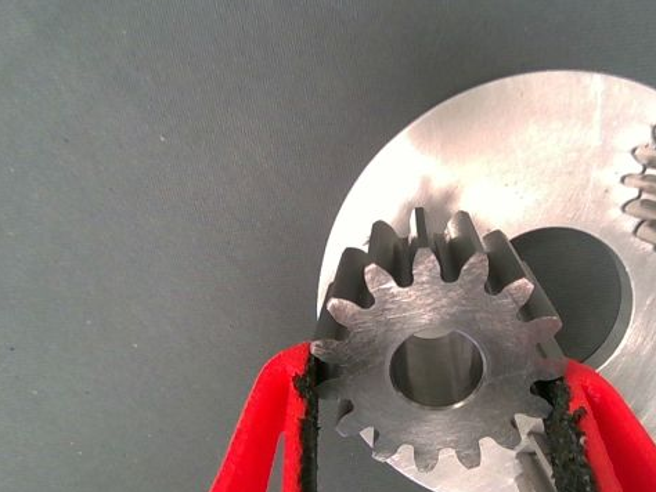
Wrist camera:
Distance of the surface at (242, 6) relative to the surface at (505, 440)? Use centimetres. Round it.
12 centimetres.

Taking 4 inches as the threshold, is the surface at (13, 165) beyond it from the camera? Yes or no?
Yes.

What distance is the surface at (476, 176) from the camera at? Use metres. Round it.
0.13 metres.

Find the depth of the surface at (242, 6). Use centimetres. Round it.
14 centimetres.

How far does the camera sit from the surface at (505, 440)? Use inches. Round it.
4 inches.

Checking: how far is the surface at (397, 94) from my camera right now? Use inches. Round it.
6 inches.

